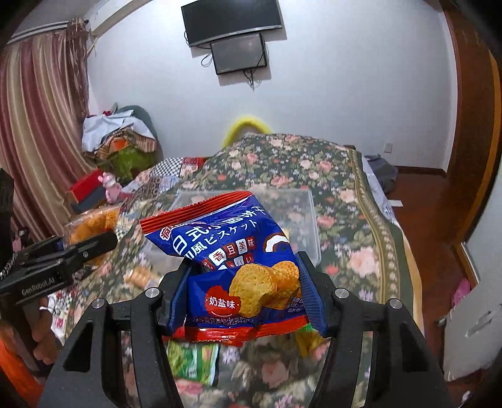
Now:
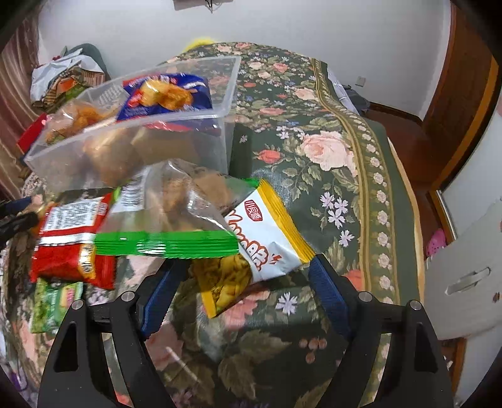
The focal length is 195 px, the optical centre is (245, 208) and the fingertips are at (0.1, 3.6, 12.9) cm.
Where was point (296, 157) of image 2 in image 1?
[347, 270]
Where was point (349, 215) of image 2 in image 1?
[373, 301]
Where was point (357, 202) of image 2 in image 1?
[378, 292]
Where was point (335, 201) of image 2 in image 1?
[366, 293]
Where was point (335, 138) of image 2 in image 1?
[369, 253]
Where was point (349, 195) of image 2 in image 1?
[374, 290]
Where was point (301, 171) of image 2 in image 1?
[348, 279]
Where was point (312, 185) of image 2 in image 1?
[354, 287]
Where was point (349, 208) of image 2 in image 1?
[373, 296]
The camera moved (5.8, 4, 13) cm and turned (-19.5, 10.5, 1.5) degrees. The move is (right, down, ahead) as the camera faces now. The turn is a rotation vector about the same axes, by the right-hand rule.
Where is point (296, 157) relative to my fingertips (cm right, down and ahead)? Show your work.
In image 1: (347, 270)
Lens distortion: too large to triangulate
Depth by eye ≈ 16.0 cm
Right of the camera ≈ 4.4 cm
Down from the camera ≈ -4.4 cm
From the fingertips = (right, down, depth) - fingertips = (4.4, -4.4, 16.0) - (0.1, 3.6, 12.9) = (4.3, -8.0, 3.1) cm
Between the fingers? no
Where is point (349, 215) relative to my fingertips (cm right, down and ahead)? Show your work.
In image 1: (373, 301)
Lens distortion: too large to triangulate
Depth by eye ≈ 13.8 cm
Right of the camera ≈ 8.2 cm
Down from the camera ≈ 0.5 cm
From the fingertips = (right, down, depth) - fingertips = (8.2, 0.5, 13.8) - (0.1, 3.6, 12.9) = (8.1, -3.1, 0.9) cm
Between the fingers? no
